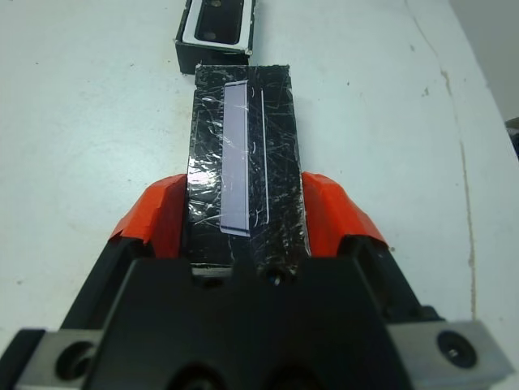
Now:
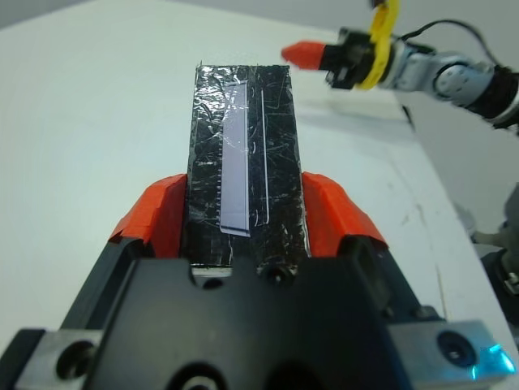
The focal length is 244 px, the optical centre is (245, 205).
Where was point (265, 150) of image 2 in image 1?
moved
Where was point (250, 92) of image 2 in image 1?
moved
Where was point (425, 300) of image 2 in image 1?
[445, 188]
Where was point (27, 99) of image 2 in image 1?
out of view
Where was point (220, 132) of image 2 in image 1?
moved
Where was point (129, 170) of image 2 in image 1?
[57, 51]
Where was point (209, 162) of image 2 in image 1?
moved
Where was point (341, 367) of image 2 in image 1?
on the gripper
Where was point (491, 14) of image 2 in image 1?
out of view
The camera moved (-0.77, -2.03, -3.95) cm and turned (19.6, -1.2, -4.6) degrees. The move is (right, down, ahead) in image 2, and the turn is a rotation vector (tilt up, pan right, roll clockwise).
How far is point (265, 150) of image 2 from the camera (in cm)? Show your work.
Match in image 1: it moved, so can't triangulate
Depth by eye ≈ 12.7 cm
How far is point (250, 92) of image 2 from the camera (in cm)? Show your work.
Match in image 1: it moved, so can't triangulate
Depth by eye ≈ 14.2 cm
